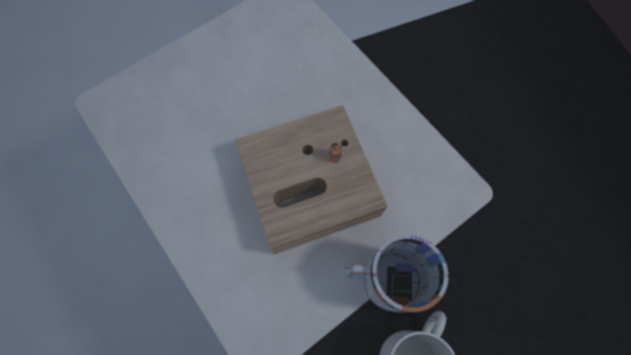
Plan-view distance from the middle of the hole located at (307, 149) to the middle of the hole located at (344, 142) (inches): 2.0
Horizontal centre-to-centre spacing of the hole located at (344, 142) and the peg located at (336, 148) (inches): 1.0
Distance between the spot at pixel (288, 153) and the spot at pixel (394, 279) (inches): 8.8
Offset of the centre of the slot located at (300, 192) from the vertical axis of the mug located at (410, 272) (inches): 6.5
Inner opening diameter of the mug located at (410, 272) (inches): 2.9
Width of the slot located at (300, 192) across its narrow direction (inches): 1.0
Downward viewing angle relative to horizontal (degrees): 70
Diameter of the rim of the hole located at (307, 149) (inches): 0.6
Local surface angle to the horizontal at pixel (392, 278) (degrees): 0
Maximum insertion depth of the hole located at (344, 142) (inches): 0.8
